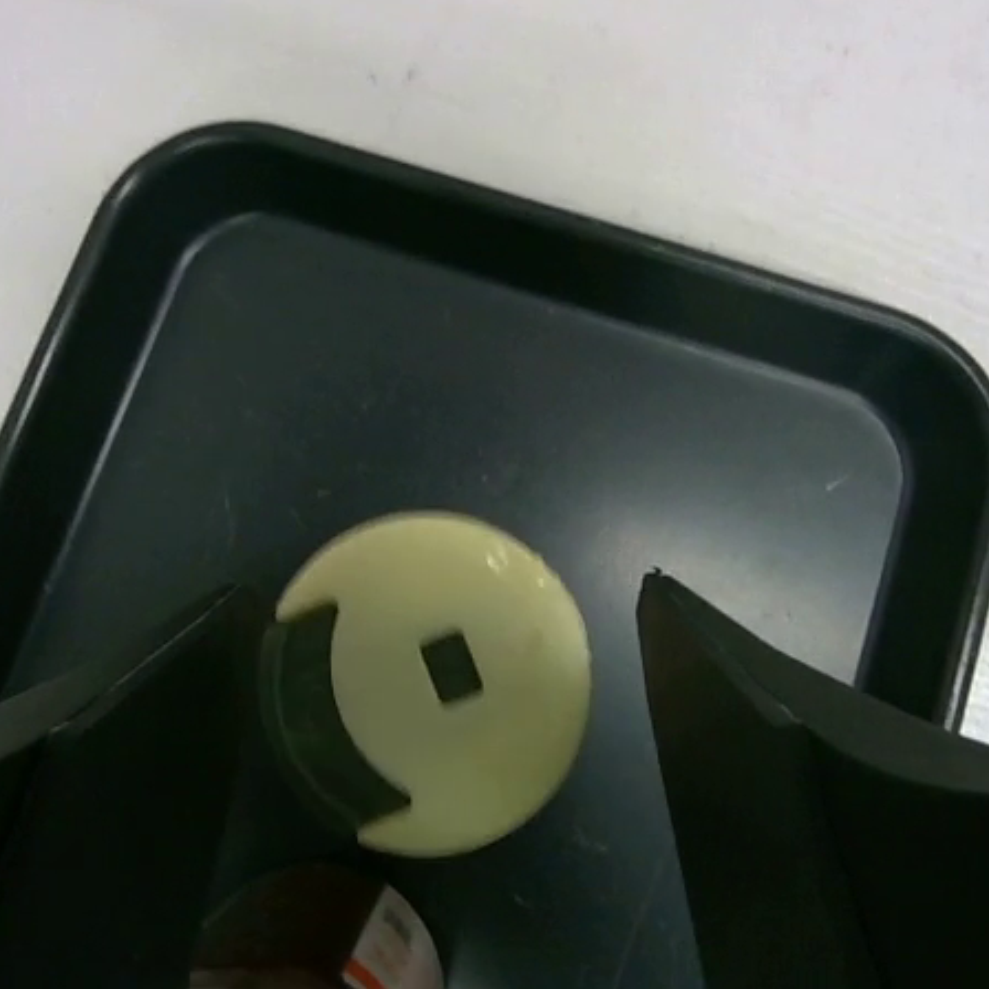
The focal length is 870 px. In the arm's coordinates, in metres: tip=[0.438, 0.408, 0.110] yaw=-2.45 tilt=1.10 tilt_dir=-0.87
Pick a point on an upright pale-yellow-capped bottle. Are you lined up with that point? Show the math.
Upright pale-yellow-capped bottle: pixel (451, 681)
Where the gripper would land if lowered vertically: (447, 601)
Gap right in the picture ≈ 0.003 m
Gap up in the picture ≈ -0.014 m
Picture right, in the arm's axes = (cos(yaw), sin(yaw)) = (cos(-2.45), sin(-2.45)) = (-0.770, -0.638)
Picture up, in the arm's axes = (-sin(yaw), cos(yaw)) = (0.638, -0.770)
Move = gap right · picture right + gap up · picture up = 0.003 · (-0.770, -0.638) + (-0.014) · (0.638, -0.770) = (-0.011, 0.009) m
New position = tip + move = (0.438, 0.408) + (-0.011, 0.009) = (0.427, 0.417) m
Length of the move = √((-0.011)² + 0.009²) = 0.014 m
Lined up (within 0.02 m)? 0.014 < 0.02, so yes
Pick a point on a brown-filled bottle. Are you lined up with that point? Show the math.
Brown-filled bottle: pixel (307, 945)
Where the gripper would land if lowered vertically: (447, 601)
Gap right in the picture ≈ -0.028 m
Gap up in the picture ≈ -0.062 m
Picture right, in the arm's axes = (cos(yaw), sin(yaw)) = (cos(-2.45), sin(-2.45)) = (-0.770, -0.638)
Picture up, in the arm's axes = (-sin(yaw), cos(yaw)) = (0.638, -0.770)
Move = gap right · picture right + gap up · picture up = -0.028 · (-0.770, -0.638) + (-0.062) · (0.638, -0.770) = (-0.018, 0.066) m
New position = tip + move = (0.438, 0.408) + (-0.018, 0.066) = (0.420, 0.474) m
Length of the move = √((-0.018)² + 0.066²) = 0.068 m
Lined up (within 0.02 m)? 0.068 ≥ 0.02, so no
